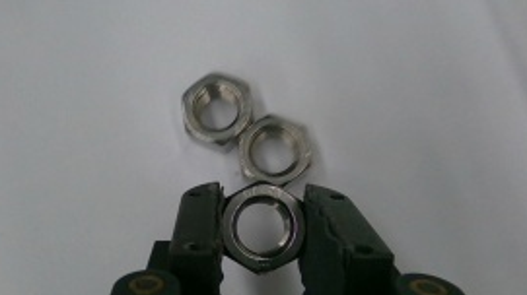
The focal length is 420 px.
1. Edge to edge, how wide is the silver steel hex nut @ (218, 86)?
2.1 centimetres
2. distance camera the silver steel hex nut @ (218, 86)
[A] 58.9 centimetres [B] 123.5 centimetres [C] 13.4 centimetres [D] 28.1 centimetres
C
